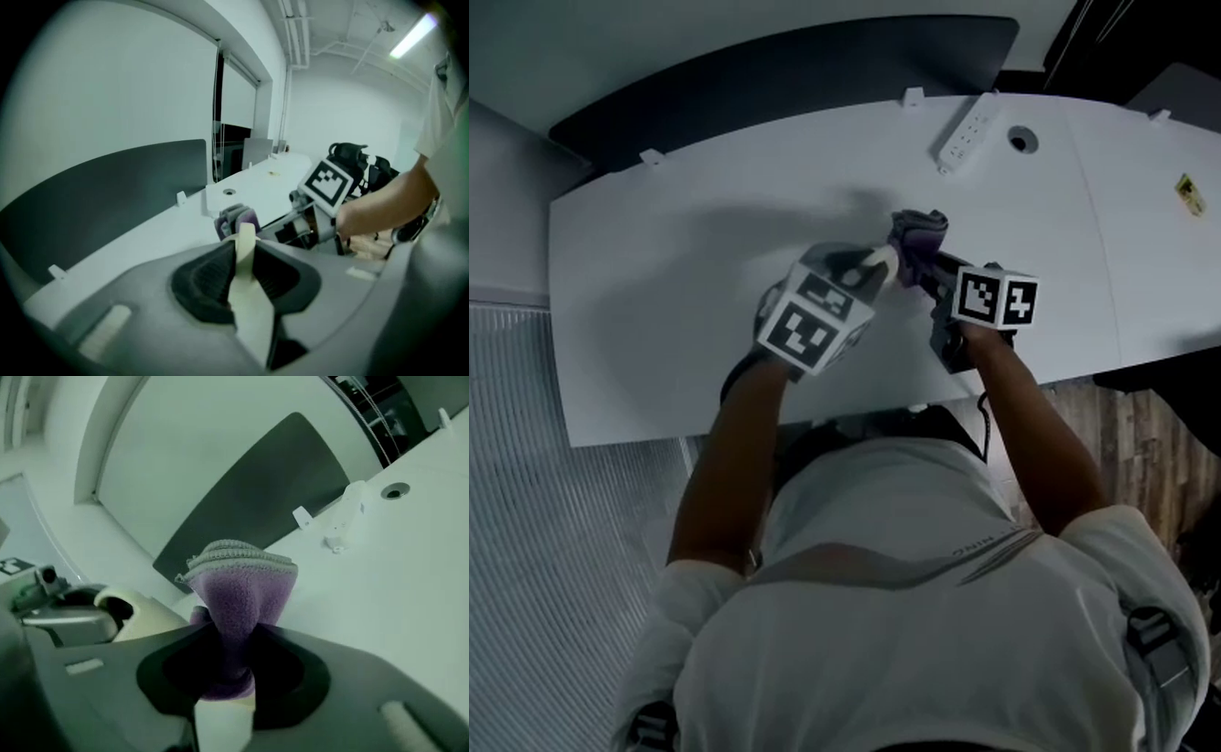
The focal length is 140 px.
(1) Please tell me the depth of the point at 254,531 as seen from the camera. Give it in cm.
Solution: ~41.5 centimetres
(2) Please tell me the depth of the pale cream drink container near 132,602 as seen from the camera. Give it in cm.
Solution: ~9.1 centimetres
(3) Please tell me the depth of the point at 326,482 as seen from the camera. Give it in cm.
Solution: ~27.5 centimetres
